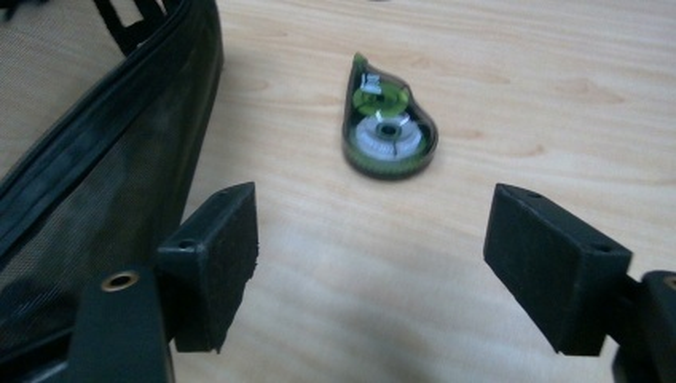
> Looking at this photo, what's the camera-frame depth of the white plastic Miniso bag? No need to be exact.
not in view
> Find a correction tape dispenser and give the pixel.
[389, 131]
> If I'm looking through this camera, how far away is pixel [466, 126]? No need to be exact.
20 centimeters
